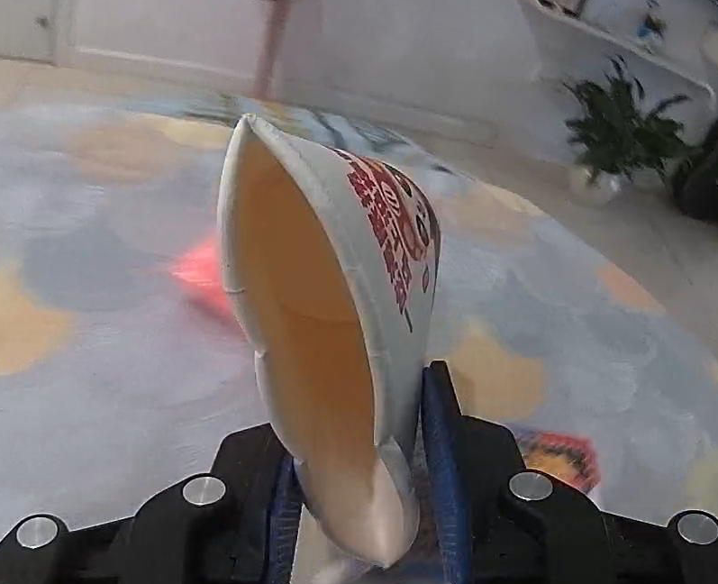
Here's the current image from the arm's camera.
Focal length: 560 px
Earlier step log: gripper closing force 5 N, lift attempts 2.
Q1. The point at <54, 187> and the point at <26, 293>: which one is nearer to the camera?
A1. the point at <26, 293>

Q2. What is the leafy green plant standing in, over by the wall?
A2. A whitish pot

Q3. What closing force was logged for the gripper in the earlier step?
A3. The logged gripper closing force was 5 N.

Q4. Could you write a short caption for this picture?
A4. Gripper squeezing a paper cup

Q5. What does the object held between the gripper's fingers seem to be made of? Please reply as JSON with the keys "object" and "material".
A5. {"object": "cup", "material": "paper"}

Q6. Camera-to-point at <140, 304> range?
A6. Roughly 19.2 cm.

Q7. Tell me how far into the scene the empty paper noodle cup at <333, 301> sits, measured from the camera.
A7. Looks like 9.1 cm.

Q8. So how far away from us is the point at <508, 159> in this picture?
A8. Roughly 196.6 cm from the viewpoint.

